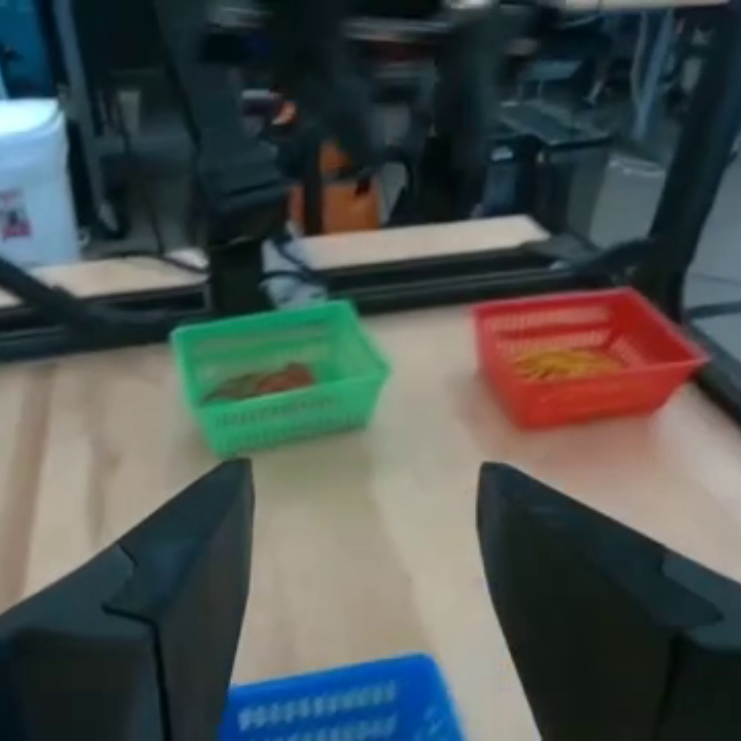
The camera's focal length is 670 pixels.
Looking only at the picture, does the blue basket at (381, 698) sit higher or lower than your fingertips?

lower

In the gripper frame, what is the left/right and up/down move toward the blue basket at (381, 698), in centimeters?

right 2.6 cm, down 20.2 cm

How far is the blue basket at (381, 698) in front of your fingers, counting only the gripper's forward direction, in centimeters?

14.7 cm

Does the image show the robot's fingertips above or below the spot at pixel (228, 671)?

above

